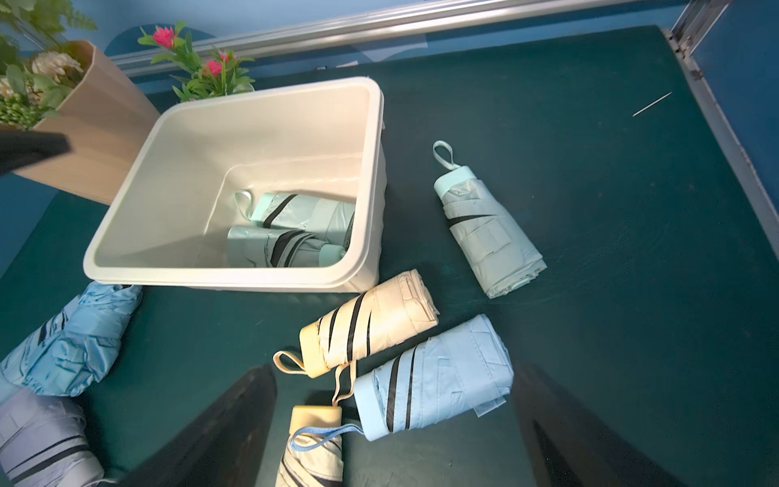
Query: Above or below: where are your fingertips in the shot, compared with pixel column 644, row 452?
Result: above
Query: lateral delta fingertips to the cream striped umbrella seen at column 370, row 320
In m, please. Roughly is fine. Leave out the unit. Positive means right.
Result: -0.02
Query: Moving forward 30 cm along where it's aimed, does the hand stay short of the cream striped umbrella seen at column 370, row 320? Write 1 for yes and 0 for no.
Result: 0
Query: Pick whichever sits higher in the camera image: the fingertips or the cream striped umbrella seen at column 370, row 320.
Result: the cream striped umbrella seen at column 370, row 320
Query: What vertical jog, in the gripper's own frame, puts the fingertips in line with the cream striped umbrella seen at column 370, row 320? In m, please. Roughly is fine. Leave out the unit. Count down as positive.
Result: 0.13
